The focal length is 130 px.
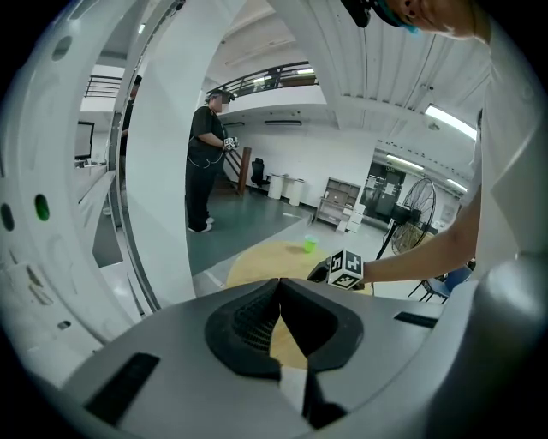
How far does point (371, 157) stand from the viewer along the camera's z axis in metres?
2.774

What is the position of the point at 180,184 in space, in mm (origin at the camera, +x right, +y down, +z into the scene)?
(-364, -120, 426)

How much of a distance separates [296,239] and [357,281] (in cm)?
211.8

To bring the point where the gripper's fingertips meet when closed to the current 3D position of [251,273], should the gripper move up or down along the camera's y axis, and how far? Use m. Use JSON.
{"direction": "down", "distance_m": 0.163}

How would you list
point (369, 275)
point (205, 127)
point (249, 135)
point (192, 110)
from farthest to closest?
1. point (249, 135)
2. point (205, 127)
3. point (192, 110)
4. point (369, 275)

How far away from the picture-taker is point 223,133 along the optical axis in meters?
1.114

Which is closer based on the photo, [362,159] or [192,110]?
[192,110]

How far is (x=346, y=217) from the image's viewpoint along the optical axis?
3023 millimetres

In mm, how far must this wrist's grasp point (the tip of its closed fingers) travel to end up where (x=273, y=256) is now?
488

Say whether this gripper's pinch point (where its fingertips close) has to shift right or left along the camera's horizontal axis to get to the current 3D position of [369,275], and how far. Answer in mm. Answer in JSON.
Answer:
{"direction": "right", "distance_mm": 246}

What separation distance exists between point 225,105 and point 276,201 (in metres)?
2.636

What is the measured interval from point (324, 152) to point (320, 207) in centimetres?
158.4

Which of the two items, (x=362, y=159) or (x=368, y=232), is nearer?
(x=362, y=159)

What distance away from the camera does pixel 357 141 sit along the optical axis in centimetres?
283.2

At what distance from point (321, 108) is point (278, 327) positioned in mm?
3304

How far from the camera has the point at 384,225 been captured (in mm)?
4150

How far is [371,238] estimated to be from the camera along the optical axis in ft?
10.616

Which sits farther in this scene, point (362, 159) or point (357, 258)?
point (362, 159)

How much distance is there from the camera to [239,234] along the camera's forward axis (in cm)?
153.7

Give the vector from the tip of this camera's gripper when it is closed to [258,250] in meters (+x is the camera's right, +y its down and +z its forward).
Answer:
(-0.087, 0.110, 0.485)

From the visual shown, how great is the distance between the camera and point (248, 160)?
124.11 inches

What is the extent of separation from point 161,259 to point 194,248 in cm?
72.2

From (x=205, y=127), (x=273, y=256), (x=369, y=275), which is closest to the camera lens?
(x=369, y=275)

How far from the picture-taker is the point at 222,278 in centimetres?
92.3

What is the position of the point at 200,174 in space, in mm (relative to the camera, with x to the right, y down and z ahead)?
(-722, -405, 1132)

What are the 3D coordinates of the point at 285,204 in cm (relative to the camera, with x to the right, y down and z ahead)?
(29.0, -31.6, 350.9)

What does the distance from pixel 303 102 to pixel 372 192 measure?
3.935 m
